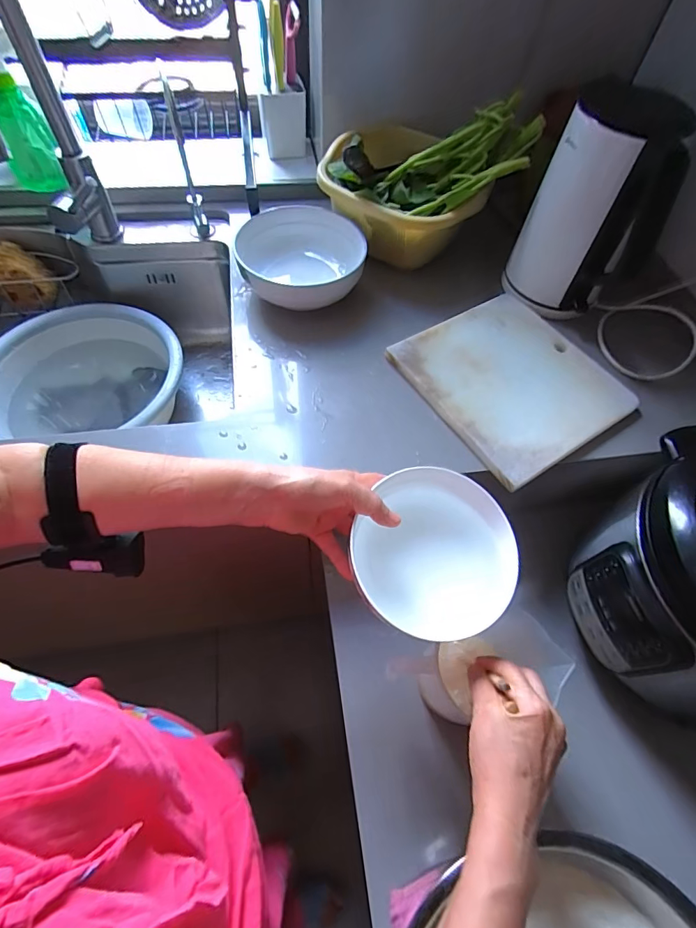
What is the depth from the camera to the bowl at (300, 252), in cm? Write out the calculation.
Edge pixels: (233, 252), (367, 252)
Real size across the view ≈ 19.7 cm
Size in pixels = 367 − 233 = 134 px
Focal length ≈ 440 px
Distance from the camera = focal length × real size / size in pixels = 440 × 19.7 / 134 = 64.7 cm
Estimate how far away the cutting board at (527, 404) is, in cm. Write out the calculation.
Edge pixels: (387, 350), (638, 406)
Real size across the view ≈ 34.1 cm
Size in pixels = √((638 − 387)² + (406 − 350)²) = 257 px
Distance from the camera = focal length × real size / size in pixels = 440 × 34.1 / 257 = 58.4 cm
